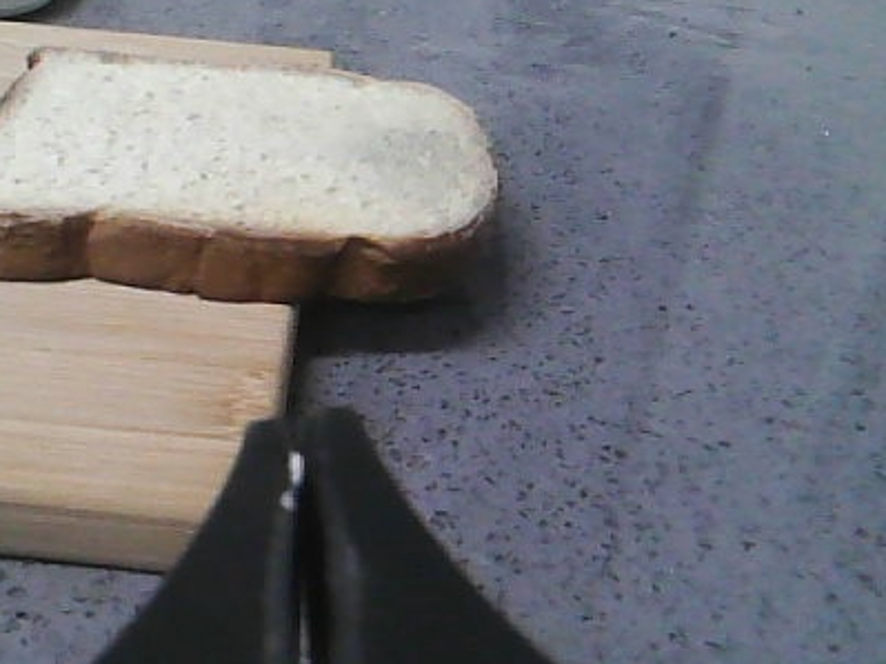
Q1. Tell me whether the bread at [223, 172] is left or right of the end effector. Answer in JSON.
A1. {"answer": "left"}

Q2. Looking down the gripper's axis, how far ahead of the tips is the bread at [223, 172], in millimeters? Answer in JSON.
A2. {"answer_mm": 162}

